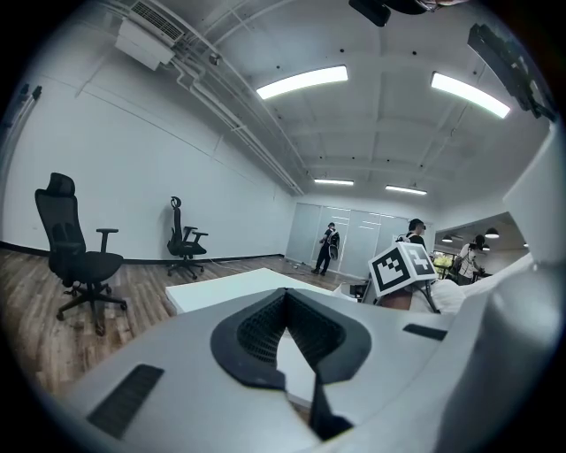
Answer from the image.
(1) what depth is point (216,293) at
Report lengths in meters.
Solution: 0.412 meters.
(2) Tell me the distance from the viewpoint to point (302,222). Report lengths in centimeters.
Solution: 514.4 centimeters.
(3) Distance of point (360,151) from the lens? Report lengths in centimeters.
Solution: 323.2 centimeters.
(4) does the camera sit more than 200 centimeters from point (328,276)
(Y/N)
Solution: Y.
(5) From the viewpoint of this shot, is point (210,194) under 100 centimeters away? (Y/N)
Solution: N.
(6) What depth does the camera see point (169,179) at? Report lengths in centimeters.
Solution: 169.5 centimeters.
